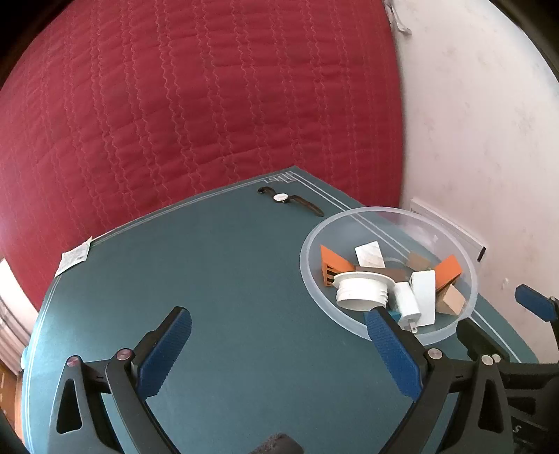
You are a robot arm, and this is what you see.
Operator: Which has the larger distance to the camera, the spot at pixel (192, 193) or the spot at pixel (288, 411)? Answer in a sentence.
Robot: Of the two, the spot at pixel (192, 193) and the spot at pixel (288, 411), the farther is the spot at pixel (192, 193).
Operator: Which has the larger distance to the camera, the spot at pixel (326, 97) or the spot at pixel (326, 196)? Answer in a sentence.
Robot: Of the two, the spot at pixel (326, 97) and the spot at pixel (326, 196), the farther is the spot at pixel (326, 97).
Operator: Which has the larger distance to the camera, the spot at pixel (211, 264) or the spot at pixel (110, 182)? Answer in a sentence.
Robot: Of the two, the spot at pixel (211, 264) and the spot at pixel (110, 182), the farther is the spot at pixel (110, 182).
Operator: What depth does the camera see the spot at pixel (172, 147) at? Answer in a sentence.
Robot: Along the camera's viewing axis, the spot at pixel (172, 147) is 0.455 metres out.
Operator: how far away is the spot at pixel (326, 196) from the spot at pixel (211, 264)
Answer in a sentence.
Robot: A straight line from the spot at pixel (211, 264) to the spot at pixel (326, 196) would be 0.263 metres long.
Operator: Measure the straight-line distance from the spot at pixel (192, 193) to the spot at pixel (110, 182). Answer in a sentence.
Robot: Taking depth into account, the spot at pixel (192, 193) and the spot at pixel (110, 182) are 0.245 metres apart.
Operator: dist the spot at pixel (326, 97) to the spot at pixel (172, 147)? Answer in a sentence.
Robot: The 3D distance between the spot at pixel (326, 97) and the spot at pixel (172, 147) comes to 0.453 metres.
